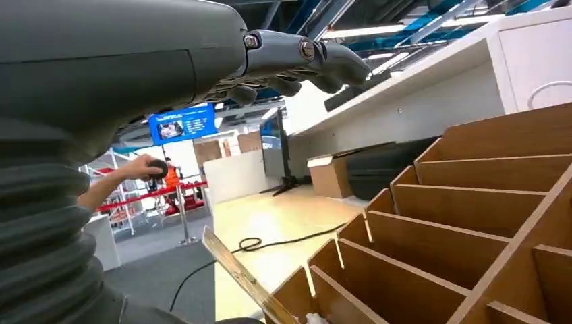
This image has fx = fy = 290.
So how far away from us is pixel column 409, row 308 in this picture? ~0.121 m.
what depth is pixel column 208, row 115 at ~5.029 m.
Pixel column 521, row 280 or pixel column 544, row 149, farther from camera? Pixel column 544, row 149.
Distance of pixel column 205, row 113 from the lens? ~5.017 m.
